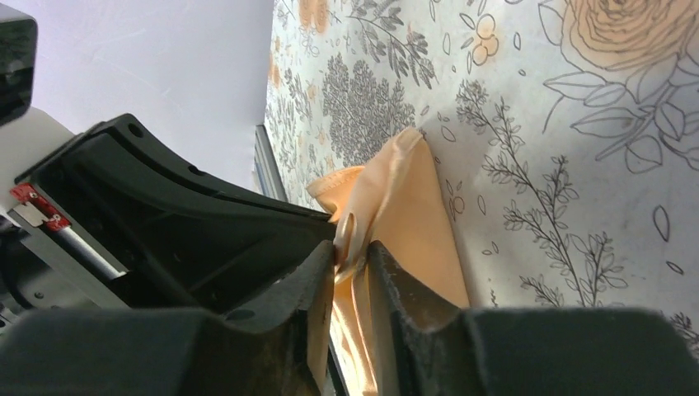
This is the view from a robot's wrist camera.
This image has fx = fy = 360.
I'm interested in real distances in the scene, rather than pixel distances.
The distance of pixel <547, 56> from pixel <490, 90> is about 2.5 cm.
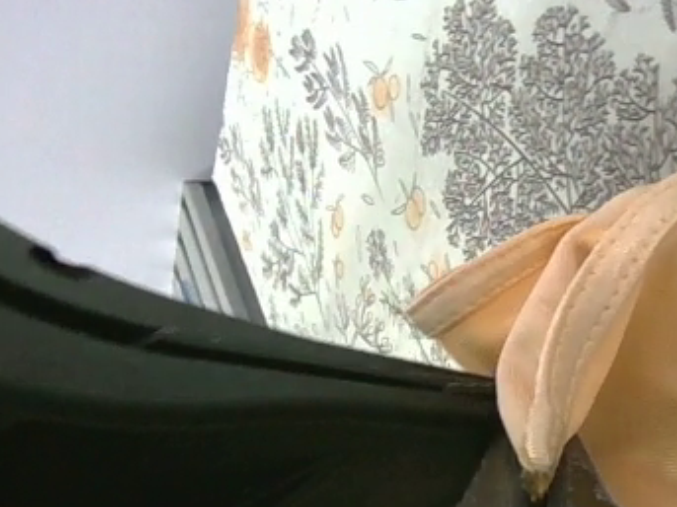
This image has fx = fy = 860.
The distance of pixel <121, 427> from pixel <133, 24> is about 42.2 cm.
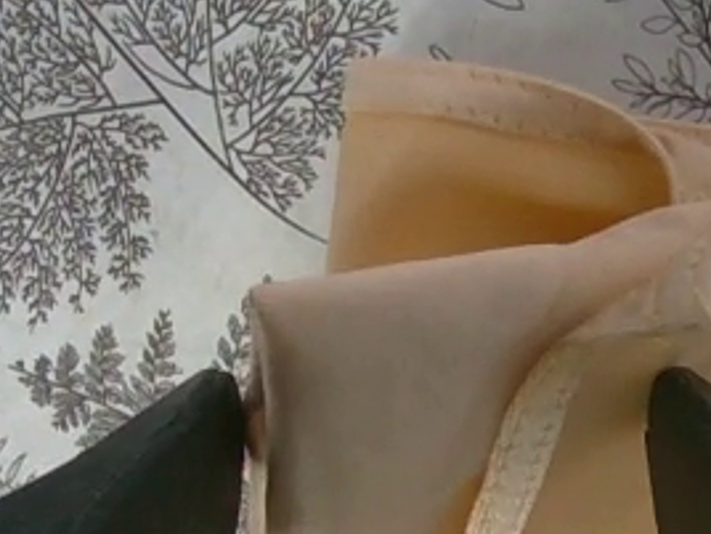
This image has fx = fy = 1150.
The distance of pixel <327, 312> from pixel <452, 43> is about 6.5 cm.
